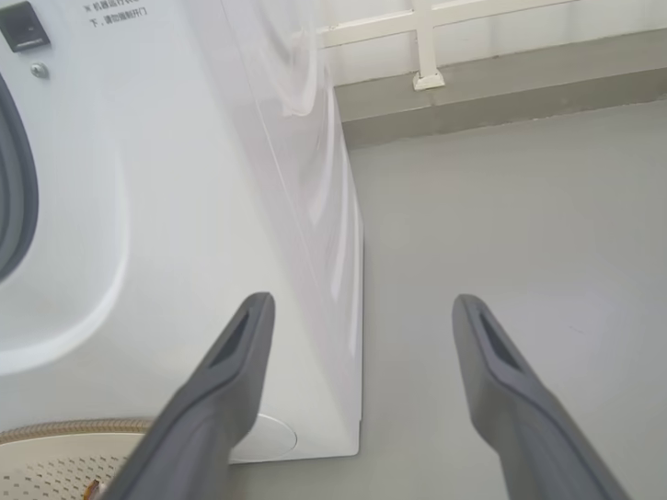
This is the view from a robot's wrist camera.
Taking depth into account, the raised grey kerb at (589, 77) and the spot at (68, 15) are 105.7 centimeters apart.
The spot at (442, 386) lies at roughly 52.2 centimeters from the camera.
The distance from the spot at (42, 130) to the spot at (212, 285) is 13.5 centimeters.
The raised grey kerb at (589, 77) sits 96.3 centimeters from the camera.
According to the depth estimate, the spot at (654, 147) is 80.7 centimeters from the camera.
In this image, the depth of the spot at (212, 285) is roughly 31.0 centimeters.
